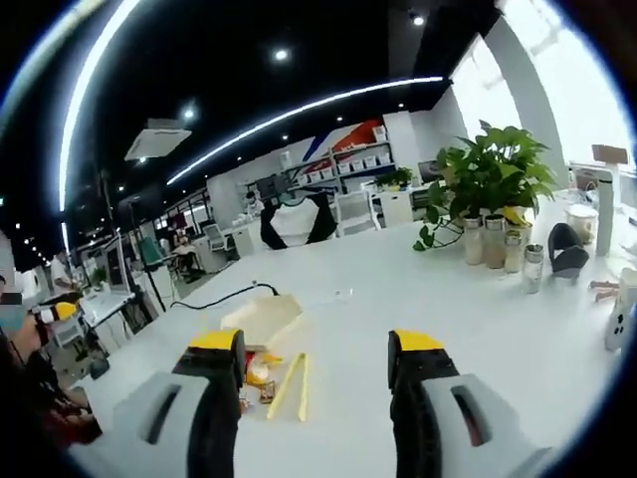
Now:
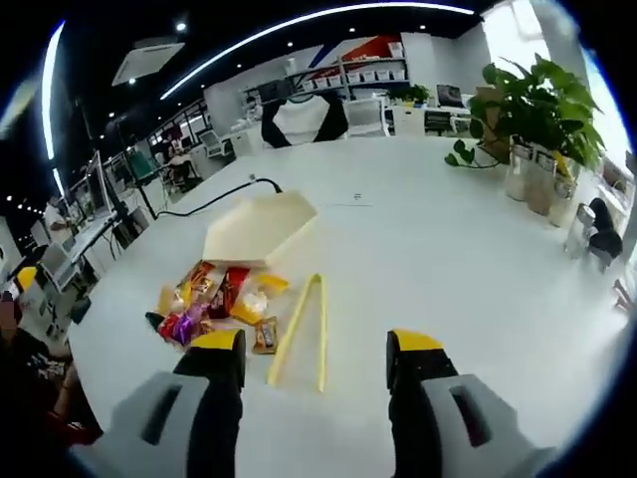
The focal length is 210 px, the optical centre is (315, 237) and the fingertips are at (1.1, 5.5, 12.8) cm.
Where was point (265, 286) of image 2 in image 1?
[266, 361]
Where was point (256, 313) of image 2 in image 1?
[260, 378]
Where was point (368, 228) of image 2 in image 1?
[342, 318]
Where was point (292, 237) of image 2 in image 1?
[284, 329]
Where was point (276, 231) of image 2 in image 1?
[273, 325]
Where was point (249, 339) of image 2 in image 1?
[255, 394]
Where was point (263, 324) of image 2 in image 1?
[265, 385]
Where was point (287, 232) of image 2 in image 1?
[281, 325]
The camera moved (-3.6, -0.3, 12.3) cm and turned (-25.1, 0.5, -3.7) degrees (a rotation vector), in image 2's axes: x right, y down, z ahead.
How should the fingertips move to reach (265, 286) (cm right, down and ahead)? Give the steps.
In image 1: (266, 361)
Lens distortion: too large to triangulate
Depth by eye ≈ 24.9 cm
Right of the camera ≈ -6.2 cm
Down from the camera ≈ 6.0 cm
From the fingertips = (right, down, depth) - fingertips = (-6.2, 6.0, 24.9) - (1.1, 5.5, 12.8) = (-7.3, 0.5, 12.1) cm
If I closed now, would that point be between the fingertips? no
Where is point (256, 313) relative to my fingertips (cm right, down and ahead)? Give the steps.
In image 1: (260, 378)
Lens distortion: too large to triangulate
Depth by eye ≈ 22.3 cm
Right of the camera ≈ -6.8 cm
Down from the camera ≈ 8.7 cm
From the fingertips = (right, down, depth) - fingertips = (-6.8, 8.7, 22.3) - (1.1, 5.5, 12.8) = (-7.9, 3.2, 9.5) cm
If I closed now, would that point be between the fingertips? no
